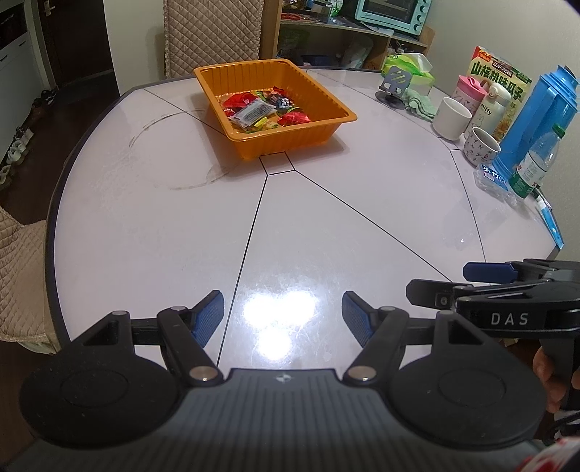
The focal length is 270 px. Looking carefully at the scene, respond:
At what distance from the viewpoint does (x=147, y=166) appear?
15.25 inches

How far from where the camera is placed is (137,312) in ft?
0.870

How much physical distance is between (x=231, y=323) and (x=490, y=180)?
563 millimetres

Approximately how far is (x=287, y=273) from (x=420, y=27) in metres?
1.581

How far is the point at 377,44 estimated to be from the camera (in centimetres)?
109.5

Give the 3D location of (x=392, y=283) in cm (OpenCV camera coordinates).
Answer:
(14.0, 6.8, 32.5)

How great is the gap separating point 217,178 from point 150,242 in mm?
137

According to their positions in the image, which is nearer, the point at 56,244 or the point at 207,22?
the point at 56,244

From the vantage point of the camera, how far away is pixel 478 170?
477mm

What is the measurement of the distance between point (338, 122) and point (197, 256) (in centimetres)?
28.6

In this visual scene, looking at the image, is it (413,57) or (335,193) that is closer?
(335,193)

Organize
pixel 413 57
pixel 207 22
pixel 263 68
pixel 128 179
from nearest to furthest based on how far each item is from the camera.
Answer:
pixel 128 179
pixel 263 68
pixel 413 57
pixel 207 22

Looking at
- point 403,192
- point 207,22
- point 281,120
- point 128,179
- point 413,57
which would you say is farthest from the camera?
point 207,22

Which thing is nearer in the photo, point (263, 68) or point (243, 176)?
point (243, 176)

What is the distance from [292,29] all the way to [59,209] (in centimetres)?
146.9

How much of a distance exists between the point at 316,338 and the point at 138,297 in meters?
0.207

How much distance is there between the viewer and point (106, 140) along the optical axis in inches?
16.34

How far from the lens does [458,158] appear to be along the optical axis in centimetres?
51.8

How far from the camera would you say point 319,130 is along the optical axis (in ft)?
1.357

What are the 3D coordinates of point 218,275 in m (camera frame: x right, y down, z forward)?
(-0.076, 0.052, 0.305)

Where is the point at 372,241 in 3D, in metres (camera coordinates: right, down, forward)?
(0.121, 0.016, 0.357)

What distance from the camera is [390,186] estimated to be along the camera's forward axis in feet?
1.393

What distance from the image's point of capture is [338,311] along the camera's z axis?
11.70 inches
